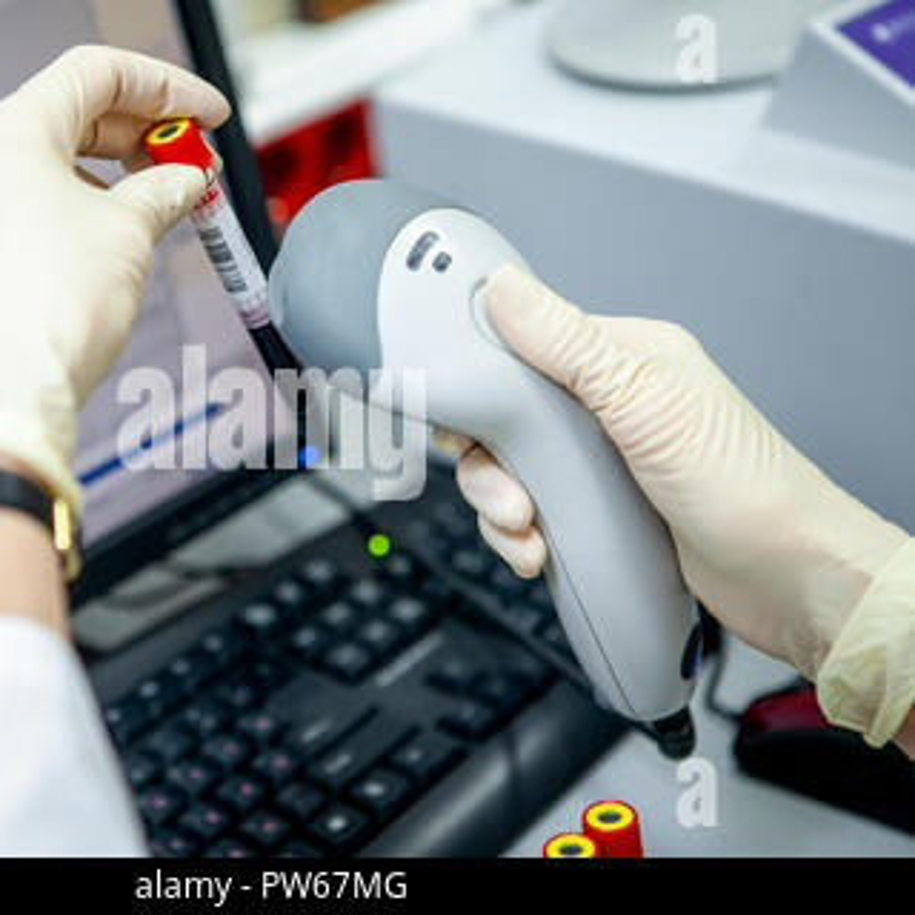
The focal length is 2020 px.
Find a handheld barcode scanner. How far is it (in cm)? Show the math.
Pixel: (504, 404)
Edge pixels: (327, 193), (693, 742)
Span in the image = √((693 − 327)² + (742 − 193)²) = 660 px
Actual span ≈ 20.3 cm
Depth = focal length × actual span / span in the image = 2020 × 20.3 / 660 = 62.1 cm
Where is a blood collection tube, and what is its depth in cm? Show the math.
Pixel: (221, 235)
Edge pixels: (167, 121), (284, 367)
Span in the image = √((284 − 167)² + (367 − 121)²) = 272 px
Actual span ≈ 8.9 cm
Depth = focal length × actual span / span in the image = 2020 × 8.9 / 272 = 66.1 cm
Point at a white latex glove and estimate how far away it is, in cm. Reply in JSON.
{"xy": [35, 264], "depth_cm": 58.1}
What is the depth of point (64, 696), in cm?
51.7
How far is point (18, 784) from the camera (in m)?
0.50
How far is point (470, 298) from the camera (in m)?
0.61
